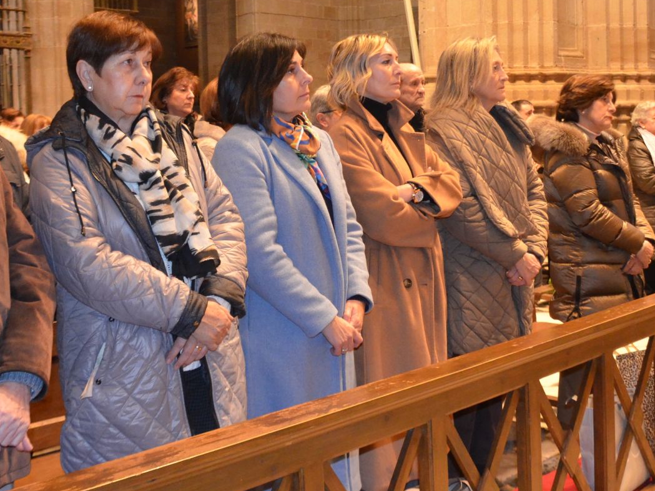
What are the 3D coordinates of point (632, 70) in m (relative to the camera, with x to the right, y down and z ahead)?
(2.37, -1.37, 7.25)

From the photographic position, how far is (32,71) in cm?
1016

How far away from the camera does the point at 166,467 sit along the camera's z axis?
5.58ft

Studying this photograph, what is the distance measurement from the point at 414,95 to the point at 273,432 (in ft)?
5.60

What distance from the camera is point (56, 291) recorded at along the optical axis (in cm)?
237

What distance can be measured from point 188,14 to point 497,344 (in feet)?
56.9

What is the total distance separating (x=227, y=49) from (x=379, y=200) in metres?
12.2

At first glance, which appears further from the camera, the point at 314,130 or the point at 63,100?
the point at 63,100

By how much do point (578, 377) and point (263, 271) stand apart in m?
1.91

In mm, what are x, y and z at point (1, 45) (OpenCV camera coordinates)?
(-3365, -2074, 9848)

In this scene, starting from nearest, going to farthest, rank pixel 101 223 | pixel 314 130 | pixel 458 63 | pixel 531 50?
1. pixel 101 223
2. pixel 314 130
3. pixel 458 63
4. pixel 531 50

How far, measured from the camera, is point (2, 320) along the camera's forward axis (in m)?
2.12

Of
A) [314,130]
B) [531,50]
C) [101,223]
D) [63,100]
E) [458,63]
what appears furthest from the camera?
[63,100]

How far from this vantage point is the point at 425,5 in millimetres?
6988

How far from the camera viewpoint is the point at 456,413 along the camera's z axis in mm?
3194

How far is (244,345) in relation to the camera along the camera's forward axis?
2703 millimetres

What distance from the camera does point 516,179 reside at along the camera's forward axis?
136 inches

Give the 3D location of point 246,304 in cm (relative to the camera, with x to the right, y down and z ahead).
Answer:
(-23, 17, 269)

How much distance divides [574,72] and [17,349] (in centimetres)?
574

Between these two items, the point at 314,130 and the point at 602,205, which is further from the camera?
the point at 602,205

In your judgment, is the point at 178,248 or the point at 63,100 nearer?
the point at 178,248

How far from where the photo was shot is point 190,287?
7.79 ft

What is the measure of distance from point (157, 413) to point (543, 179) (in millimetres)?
2854
